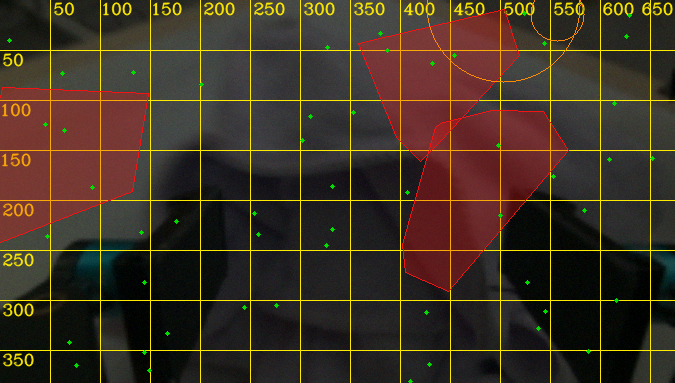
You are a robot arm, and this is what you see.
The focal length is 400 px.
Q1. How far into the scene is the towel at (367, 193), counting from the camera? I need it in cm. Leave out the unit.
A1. 11.9

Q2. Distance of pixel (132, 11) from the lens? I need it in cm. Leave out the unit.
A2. 175.5

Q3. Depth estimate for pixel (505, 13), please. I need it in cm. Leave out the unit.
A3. 217.4

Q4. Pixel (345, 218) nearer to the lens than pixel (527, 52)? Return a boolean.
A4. True

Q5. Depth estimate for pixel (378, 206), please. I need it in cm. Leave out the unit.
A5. 11.8

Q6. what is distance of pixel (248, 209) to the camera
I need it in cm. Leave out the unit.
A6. 12.9

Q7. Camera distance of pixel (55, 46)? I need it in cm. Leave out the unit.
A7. 148.9

